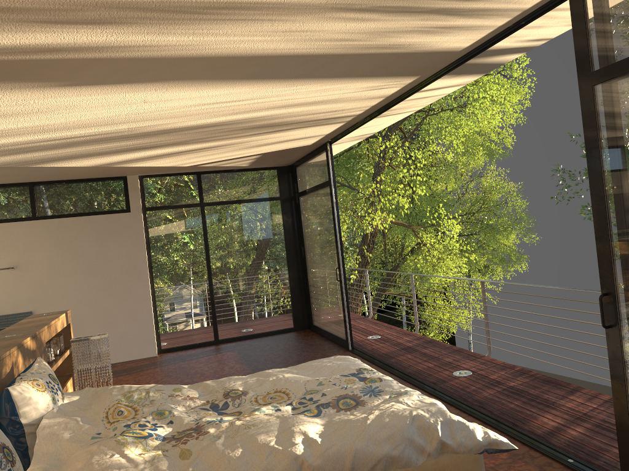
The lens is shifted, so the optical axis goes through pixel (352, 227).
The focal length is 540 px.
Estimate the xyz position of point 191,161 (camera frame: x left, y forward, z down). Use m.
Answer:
(1.53, 5.18, -0.63)

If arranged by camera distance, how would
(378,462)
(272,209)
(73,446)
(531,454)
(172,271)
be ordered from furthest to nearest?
(272,209) > (172,271) > (531,454) > (73,446) > (378,462)

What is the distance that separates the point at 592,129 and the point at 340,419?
180 cm

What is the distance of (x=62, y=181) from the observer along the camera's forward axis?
7.14 metres

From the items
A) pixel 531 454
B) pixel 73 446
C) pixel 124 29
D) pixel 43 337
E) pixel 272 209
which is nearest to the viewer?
pixel 124 29

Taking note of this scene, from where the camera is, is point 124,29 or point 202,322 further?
point 202,322

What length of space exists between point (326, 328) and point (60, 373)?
331 centimetres

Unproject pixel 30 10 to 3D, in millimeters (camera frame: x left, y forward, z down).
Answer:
(883, 1489, -597)

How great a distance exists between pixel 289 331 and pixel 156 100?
19.1 ft

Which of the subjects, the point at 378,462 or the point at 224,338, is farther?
the point at 224,338

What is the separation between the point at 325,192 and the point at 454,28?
158 inches

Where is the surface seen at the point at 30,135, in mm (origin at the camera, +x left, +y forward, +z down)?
(1639, 2764, -470)

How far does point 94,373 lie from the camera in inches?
157

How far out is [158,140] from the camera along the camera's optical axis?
375cm

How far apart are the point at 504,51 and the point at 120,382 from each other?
5.25 metres

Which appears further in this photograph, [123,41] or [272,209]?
[272,209]

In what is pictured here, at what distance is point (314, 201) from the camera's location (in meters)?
7.22

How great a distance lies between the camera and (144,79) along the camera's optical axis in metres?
2.34

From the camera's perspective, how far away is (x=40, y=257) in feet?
22.8

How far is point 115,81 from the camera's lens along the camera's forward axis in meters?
2.28

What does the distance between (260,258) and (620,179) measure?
6150 millimetres

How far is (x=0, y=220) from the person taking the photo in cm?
689

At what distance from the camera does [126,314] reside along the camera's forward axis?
727 cm
